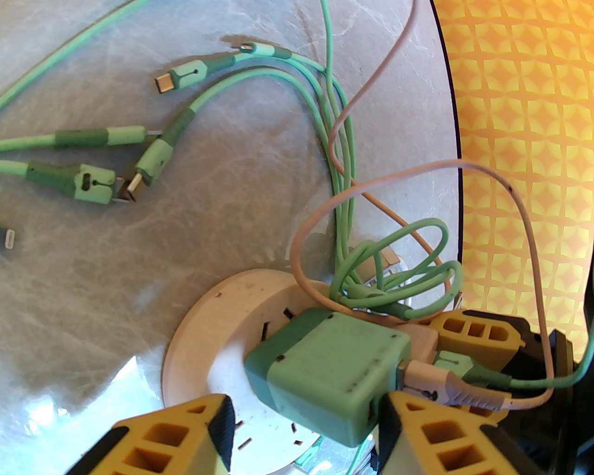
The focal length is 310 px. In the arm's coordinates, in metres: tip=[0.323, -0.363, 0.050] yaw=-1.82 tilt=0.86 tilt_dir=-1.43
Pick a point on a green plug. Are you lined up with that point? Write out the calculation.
Green plug: pixel (330, 370)
Going straight down, the gripper lands at: (277, 391)
Gap right in the image ≈ 0.009 m
Gap up in the image ≈ 0.009 m
Image right, in the arm's axes = (cos(yaw), sin(yaw)) = (cos(-1.82), sin(-1.82)) = (-0.247, -0.969)
Image up, in the arm's axes = (-sin(yaw), cos(yaw)) = (0.969, -0.247)
Move = gap right · image right + gap up · image up = 0.009 · (-0.247, -0.969) + 0.009 · (0.969, -0.247) = (0.006, -0.011) m
Target = tip + move = (0.323, -0.363) + (0.006, -0.011) = (0.329, -0.374) m
Length of the move = √(0.006² + (-0.011)²) = 0.013 m
Lined up (within 0.02 m)? 0.013 < 0.02, so yes
